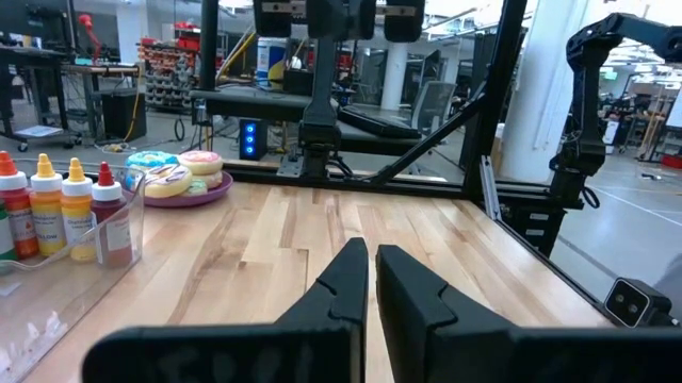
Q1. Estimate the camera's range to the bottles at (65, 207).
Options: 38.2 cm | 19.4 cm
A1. 38.2 cm

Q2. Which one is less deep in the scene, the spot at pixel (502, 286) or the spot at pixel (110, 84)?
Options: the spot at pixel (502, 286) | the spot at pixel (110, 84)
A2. the spot at pixel (502, 286)

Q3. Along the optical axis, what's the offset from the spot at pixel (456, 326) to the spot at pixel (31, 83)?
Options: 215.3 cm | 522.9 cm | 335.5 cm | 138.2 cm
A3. 335.5 cm

